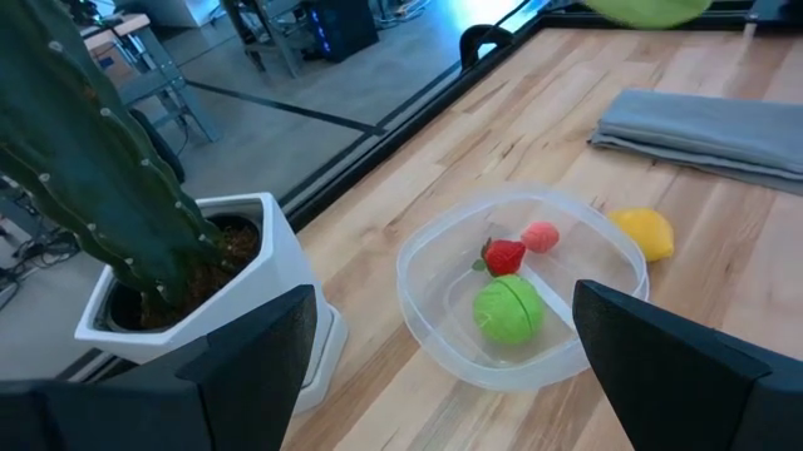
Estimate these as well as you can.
depth from camera for the red strawberry
Round it.
Answer: Approximately 14in
How wide must the gripper open to fit around the green ball at (x=508, y=302)? Round it.
Answer: Approximately 2in
dist the small yellow fruit at (x=643, y=223) to the white pot at (x=277, y=271)? Round it.
Answer: Approximately 11in
Please report the distance between the lens and the small yellow fruit at (x=643, y=223). Round it.
Answer: Approximately 13in
Depth reading at the white pot? Round it.
Answer: Approximately 10in
